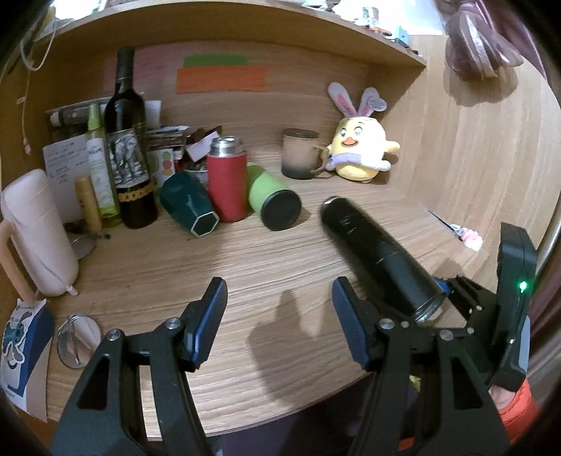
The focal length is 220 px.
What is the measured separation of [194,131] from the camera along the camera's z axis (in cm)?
42.5

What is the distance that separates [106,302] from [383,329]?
264 mm

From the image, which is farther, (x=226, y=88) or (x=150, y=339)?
(x=226, y=88)

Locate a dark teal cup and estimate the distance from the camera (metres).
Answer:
[189, 206], 0.275 metres

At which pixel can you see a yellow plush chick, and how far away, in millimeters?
(361, 147), 468 millimeters

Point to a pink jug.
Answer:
(35, 232)

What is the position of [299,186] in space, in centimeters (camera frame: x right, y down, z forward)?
(4.5, -9.7, 48.5)

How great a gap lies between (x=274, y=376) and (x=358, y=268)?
135 millimetres

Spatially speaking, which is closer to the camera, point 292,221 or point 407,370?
point 407,370

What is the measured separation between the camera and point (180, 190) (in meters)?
0.28

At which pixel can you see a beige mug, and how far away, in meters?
(301,158), 0.480 meters

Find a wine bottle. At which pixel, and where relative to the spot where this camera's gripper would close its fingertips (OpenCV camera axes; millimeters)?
[128,147], offset (-212, -148, 100)

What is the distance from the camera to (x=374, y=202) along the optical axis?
1.462ft

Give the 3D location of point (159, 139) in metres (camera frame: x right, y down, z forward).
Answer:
(-0.208, -0.154, 0.305)

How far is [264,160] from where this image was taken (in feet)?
1.74

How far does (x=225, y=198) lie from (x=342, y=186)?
311 millimetres

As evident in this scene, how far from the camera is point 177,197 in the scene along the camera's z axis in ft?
0.92

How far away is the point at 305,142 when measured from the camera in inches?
18.01

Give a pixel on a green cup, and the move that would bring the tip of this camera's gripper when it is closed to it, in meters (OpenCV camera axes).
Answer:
(272,201), offset (-0.010, -0.072, 0.163)

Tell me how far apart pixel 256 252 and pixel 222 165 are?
0.13 meters

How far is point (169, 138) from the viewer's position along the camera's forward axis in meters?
0.32

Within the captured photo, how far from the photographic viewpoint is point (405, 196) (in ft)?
1.61
